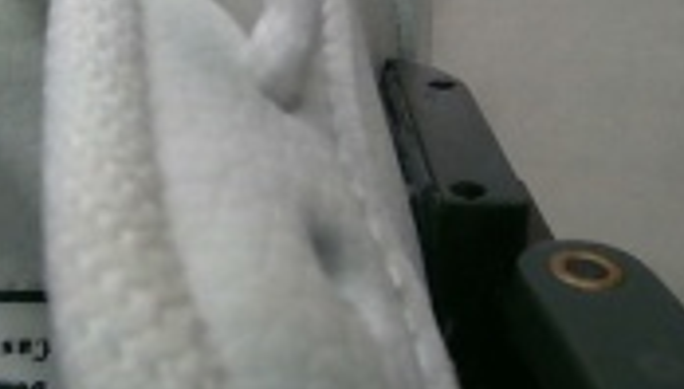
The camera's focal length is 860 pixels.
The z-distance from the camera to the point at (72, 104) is 0.065 m.
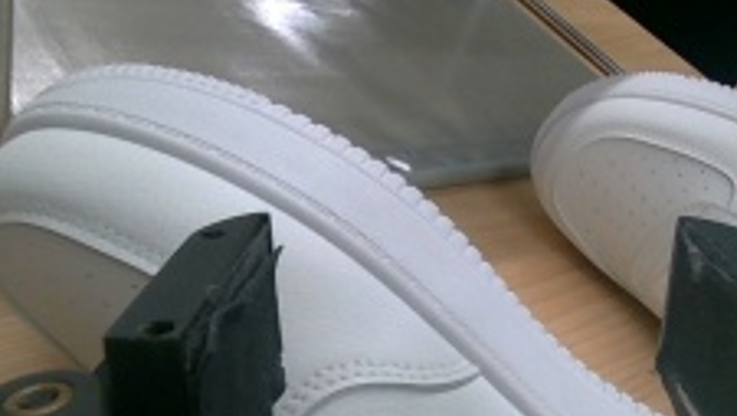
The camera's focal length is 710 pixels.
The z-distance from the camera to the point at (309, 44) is 0.443 m.
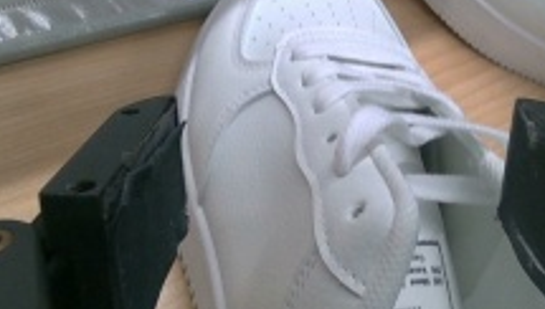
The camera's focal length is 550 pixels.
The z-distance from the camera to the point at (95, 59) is 0.254 m.
